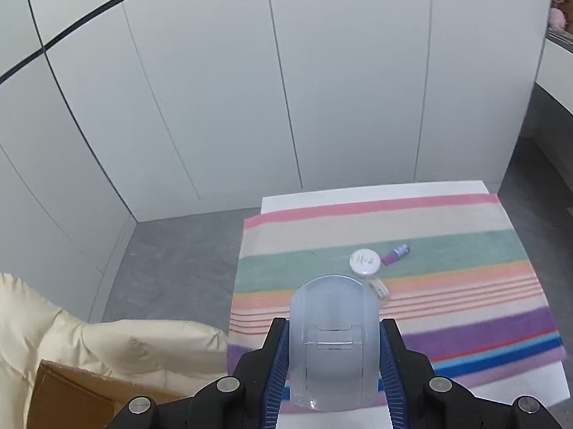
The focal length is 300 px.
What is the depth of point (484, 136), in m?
1.116
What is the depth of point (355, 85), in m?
0.954
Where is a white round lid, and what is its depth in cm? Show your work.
Position in the image: (364, 262)
Opposite edges: (349, 262), (380, 262)
Apparent span = 380 − 349 = 31 px
Actual span ≈ 5.8 cm
Distance from the camera = focal length × actual span ÷ apparent span = 300 × 5.8 ÷ 31 = 56.1 cm
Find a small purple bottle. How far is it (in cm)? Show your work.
Position in the image: (400, 251)
Opposite edges: (382, 263), (408, 245)
Apparent span = √((408 − 382)² + (263 − 245)²) = 32 px
Actual span ≈ 6.2 cm
Distance from the camera = focal length × actual span ÷ apparent span = 300 × 6.2 ÷ 32 = 58.1 cm
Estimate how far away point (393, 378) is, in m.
0.094
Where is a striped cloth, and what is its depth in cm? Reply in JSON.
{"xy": [468, 304], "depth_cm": 50.0}
